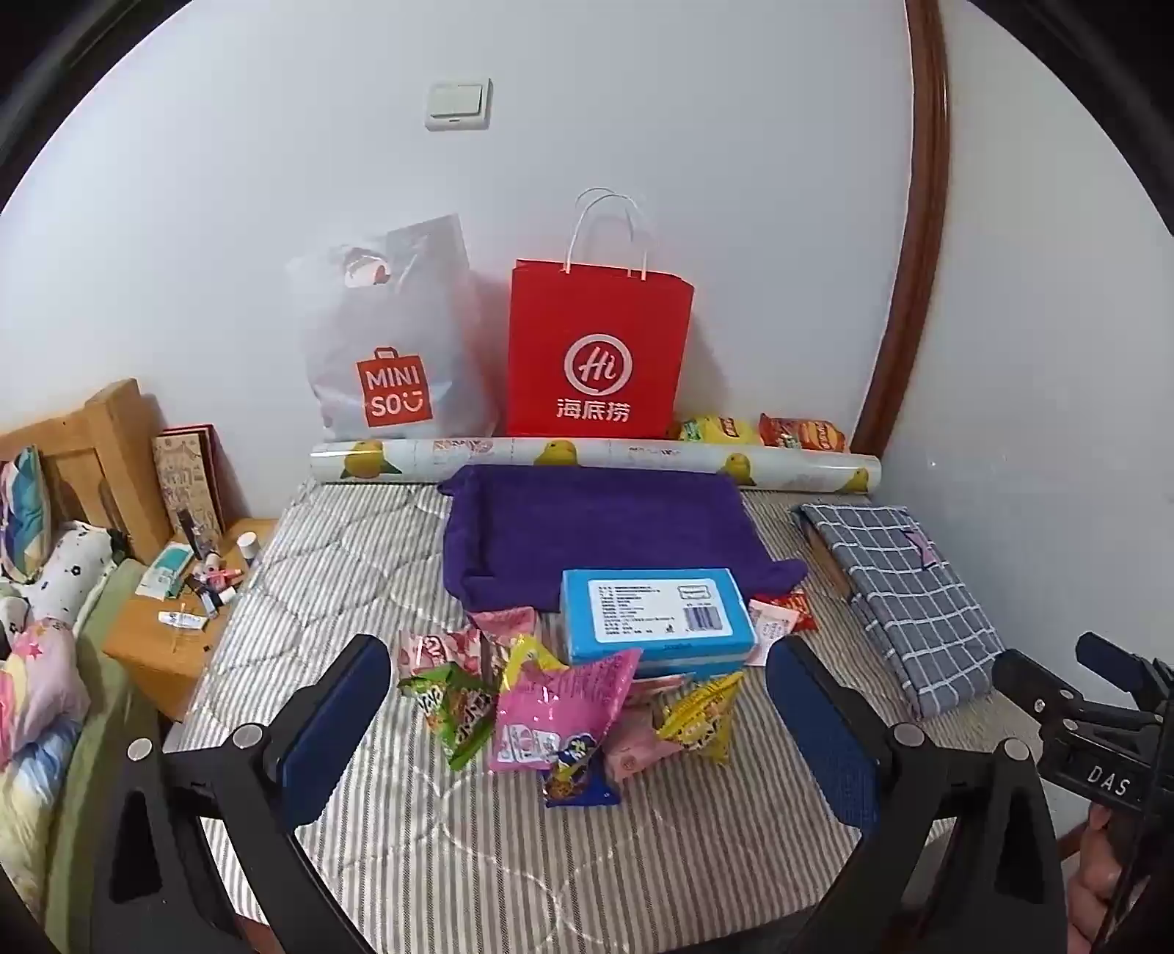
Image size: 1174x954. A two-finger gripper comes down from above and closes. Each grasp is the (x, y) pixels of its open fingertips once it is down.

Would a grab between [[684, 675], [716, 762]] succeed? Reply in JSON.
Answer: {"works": true}

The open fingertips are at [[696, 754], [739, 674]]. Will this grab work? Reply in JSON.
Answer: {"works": false, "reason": "slips"}

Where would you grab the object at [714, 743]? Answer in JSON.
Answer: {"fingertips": [[679, 674], [701, 773]]}

